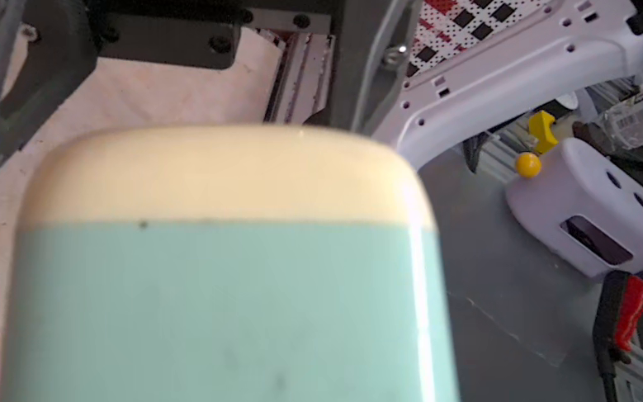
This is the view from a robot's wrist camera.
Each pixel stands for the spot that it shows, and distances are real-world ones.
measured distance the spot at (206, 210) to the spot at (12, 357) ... 3 centimetres
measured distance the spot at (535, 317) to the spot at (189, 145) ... 77 centimetres
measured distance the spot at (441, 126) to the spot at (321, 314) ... 42 centimetres
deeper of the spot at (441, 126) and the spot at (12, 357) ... the spot at (441, 126)
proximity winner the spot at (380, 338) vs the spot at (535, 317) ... the spot at (380, 338)
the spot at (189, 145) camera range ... 7 centimetres
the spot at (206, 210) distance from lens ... 6 centimetres
